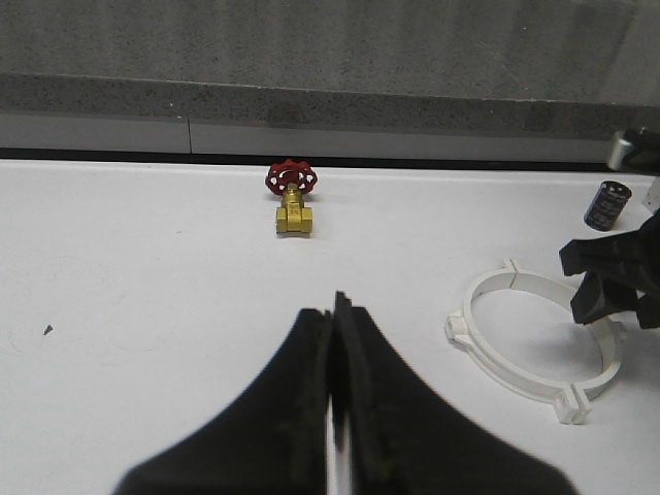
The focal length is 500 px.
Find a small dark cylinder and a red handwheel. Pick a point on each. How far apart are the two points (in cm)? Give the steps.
Small dark cylinder: pixel (608, 203), depth ≈ 52.5 cm
Red handwheel: pixel (292, 173), depth ≈ 50.6 cm
Difference in the image plane ≈ 32.6 cm
Depth difference = 52.5 - 50.6 = 1.9 cm
Total distance = √(difference in the image plane² + depth difference²) = √(32.6² + 1.9²) = 32.7 cm
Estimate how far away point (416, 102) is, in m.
0.54
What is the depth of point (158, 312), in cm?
40.0
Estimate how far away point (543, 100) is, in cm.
55.6
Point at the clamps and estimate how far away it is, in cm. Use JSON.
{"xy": [506, 366], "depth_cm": 37.4}
